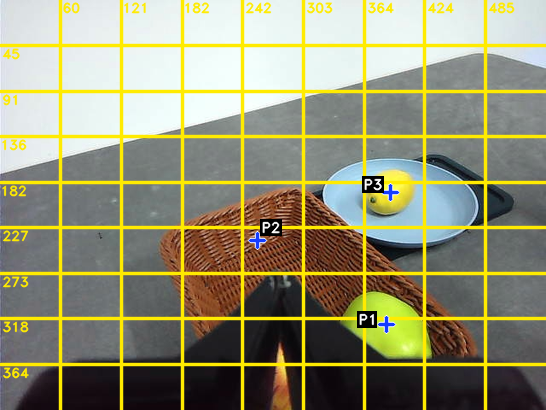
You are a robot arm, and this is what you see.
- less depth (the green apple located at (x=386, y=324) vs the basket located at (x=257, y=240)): The green apple
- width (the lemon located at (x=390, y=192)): 6 cm
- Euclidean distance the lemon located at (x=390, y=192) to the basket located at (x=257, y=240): 18 cm
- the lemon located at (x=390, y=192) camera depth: 50 cm
